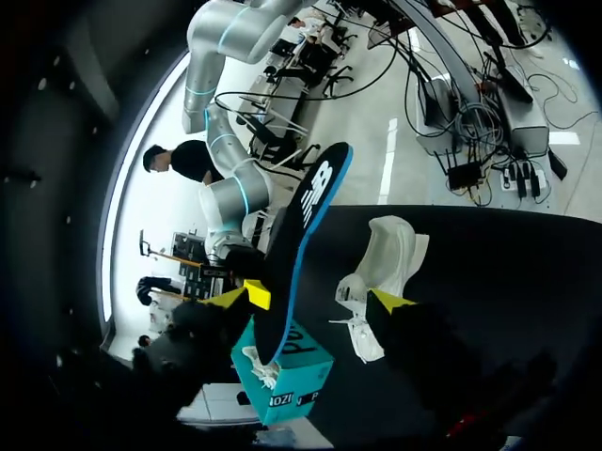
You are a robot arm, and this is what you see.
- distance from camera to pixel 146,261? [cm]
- 249 centimeters
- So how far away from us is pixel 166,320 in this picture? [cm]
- 267 centimeters
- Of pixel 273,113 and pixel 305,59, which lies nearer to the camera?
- pixel 305,59
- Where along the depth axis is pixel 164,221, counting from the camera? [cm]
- 262 centimeters
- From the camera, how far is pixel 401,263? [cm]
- 29 centimeters
